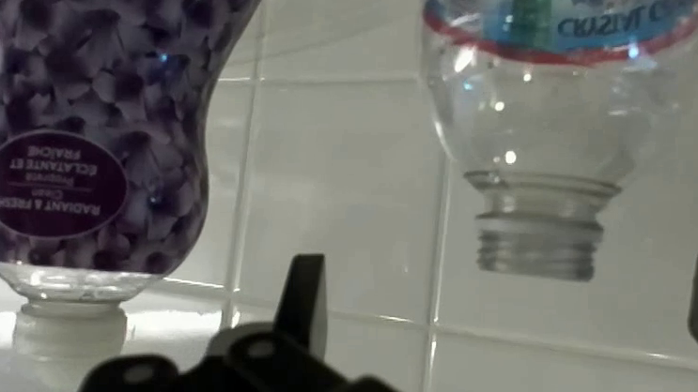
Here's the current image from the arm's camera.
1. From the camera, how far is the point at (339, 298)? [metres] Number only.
0.322
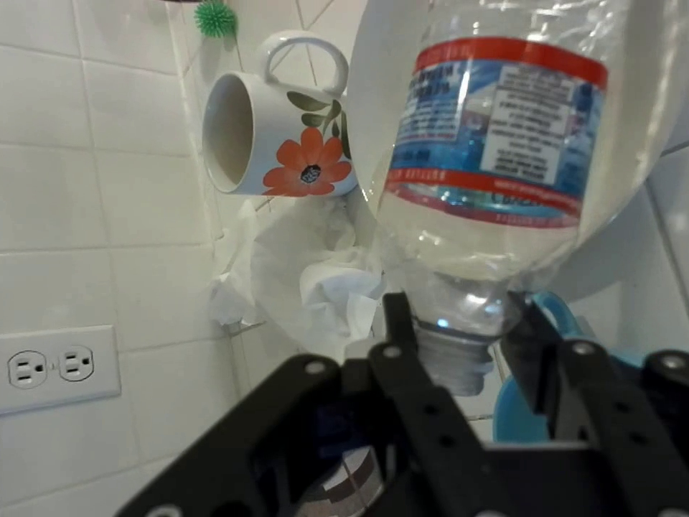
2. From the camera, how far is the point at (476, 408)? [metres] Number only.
0.325
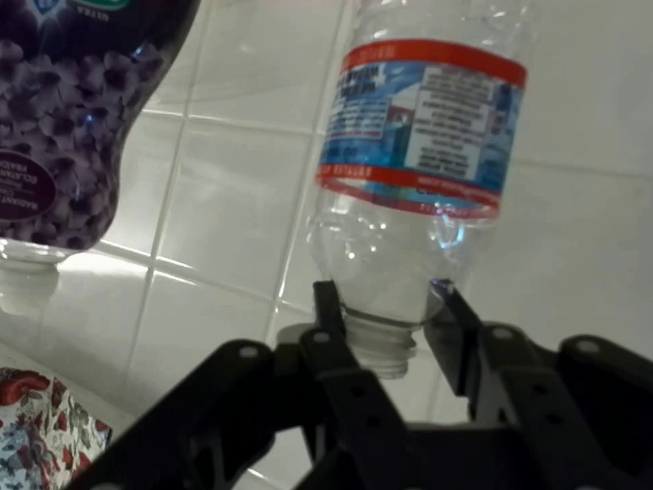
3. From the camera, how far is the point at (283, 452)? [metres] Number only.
0.307
